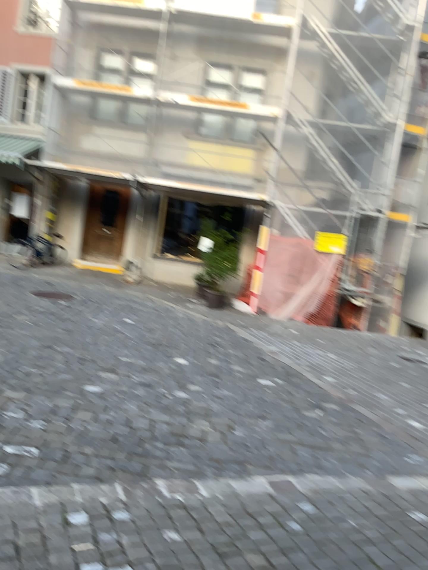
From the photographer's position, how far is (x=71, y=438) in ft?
10.3

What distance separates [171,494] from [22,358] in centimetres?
252

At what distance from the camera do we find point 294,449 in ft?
11.9

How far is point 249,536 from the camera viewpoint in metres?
2.41

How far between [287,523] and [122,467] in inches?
40.1

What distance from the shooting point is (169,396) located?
14.1 ft

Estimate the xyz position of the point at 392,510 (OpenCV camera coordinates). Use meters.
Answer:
(1.10, 1.43, 2.91)

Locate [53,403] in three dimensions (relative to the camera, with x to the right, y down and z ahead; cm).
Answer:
(-124, 96, 366)

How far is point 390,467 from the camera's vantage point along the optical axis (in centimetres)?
356

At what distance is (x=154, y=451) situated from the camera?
3.16 metres

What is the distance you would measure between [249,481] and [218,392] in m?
1.69

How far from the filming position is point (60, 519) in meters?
2.28

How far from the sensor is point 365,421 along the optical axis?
455cm

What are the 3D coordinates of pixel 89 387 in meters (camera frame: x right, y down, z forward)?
(-1.08, 0.95, 4.12)

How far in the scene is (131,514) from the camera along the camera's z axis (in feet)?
7.91
